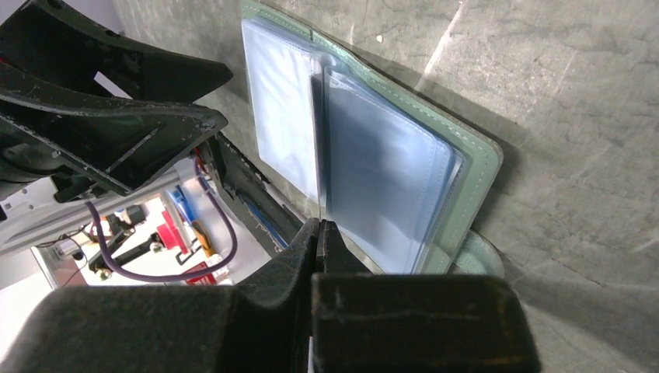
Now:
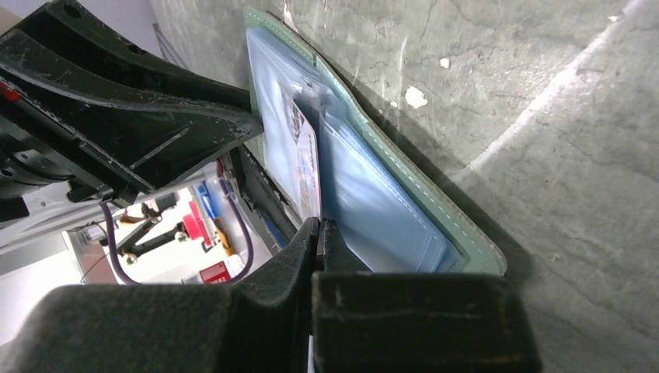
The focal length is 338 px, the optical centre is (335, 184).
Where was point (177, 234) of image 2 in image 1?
[152, 245]
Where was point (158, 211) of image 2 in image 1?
[130, 224]
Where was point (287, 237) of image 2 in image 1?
[269, 215]
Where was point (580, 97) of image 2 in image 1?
[454, 50]
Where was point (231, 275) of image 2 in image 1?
[214, 274]
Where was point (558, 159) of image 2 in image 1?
[449, 91]
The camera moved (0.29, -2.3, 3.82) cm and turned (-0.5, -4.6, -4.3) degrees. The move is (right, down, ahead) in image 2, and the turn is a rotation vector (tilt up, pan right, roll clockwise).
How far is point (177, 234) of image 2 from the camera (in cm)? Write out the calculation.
In image 1: (152, 245)
Lens distortion: small
Without the rotation = (152, 245) rotated by (0.5, 4.6, 4.3) degrees = (182, 227)
Parallax in y = 227 - 234 = -7 px, too small to triangulate
Depth: about 139.2 cm
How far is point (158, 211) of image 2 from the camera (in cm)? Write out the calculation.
In image 1: (130, 224)
Lens distortion: small
Without the rotation = (130, 224) rotated by (0.5, 4.6, 4.3) degrees = (163, 206)
Parallax in x = 163 - 158 = 5 px, too small to triangulate
Depth: about 132.2 cm
